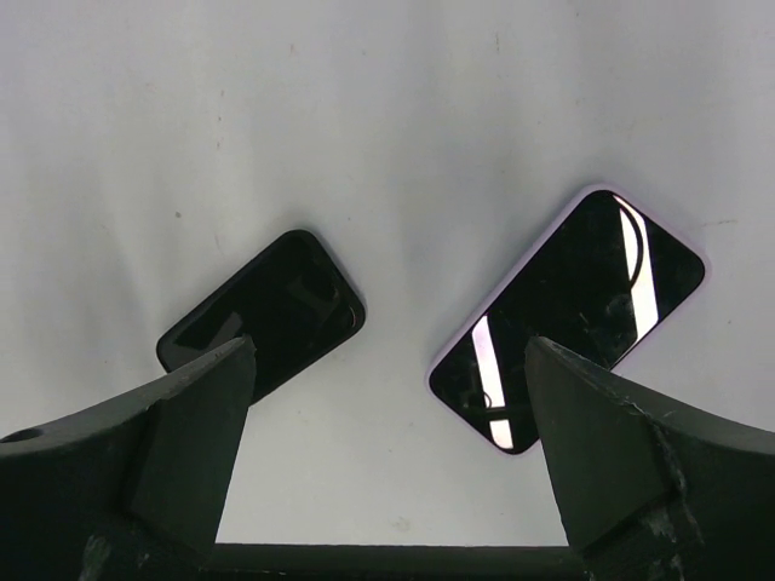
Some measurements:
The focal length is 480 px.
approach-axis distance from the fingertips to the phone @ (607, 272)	8.1 cm
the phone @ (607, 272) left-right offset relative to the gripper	11.2 cm to the right
